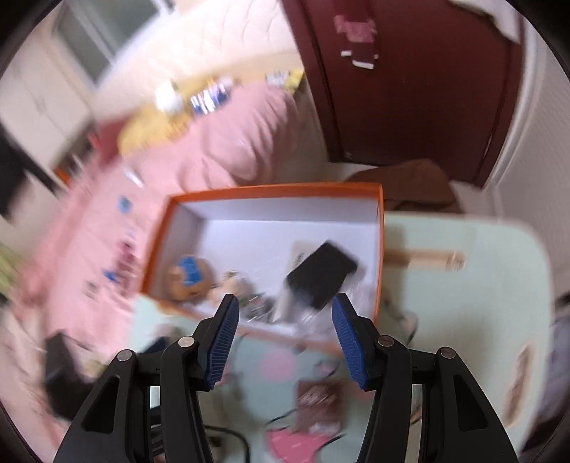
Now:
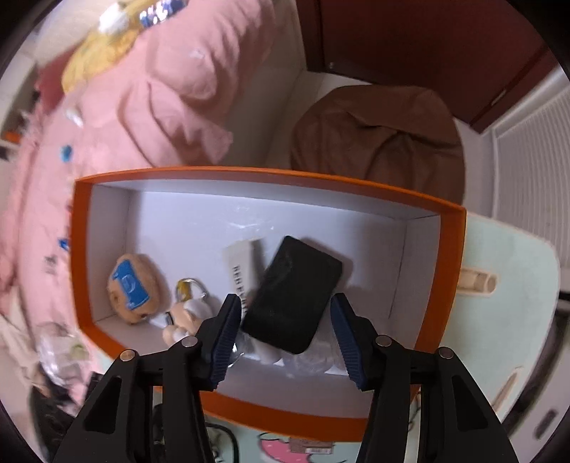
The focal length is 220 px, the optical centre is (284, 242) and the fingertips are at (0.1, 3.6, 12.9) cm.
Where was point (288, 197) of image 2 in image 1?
[318, 216]
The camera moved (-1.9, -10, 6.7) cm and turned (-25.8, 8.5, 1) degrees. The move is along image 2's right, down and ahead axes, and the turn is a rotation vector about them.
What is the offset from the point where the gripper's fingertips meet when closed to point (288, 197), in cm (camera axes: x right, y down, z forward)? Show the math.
Match in image 1: (318, 216)
Lens distortion: small
With the camera's turn undone = (318, 216) rotated by (25.8, -8.5, -1) degrees = (286, 102)
Parallax in y = 102 - 197 = -95 px
Pixels from centre = 102 - 242 = -140 px
Depth = (focal length * move down - pixels from centre * move ahead) / parallax = (220 * (-10) - (-140) * 6.7) / (-95) = (-2200 - (-938)) / (-95) = -1262 / (-95) = 13.3 cm
Right of the camera = (x - centre x) * depth / focal length = (288 - 284) * 13.3 / 220 = 0.2 cm
Down from the camera = (y - centre y) * depth / focal length = (197 - 242) * 13.3 / 220 = -2.7 cm
From the fingertips = (right, down, depth) - fingertips = (0.2, -2.7, 13.3) - (0.1, 3.6, 12.9) = (0.1, -6.3, 0.4) cm
If I closed now, would that point be between the fingertips? no
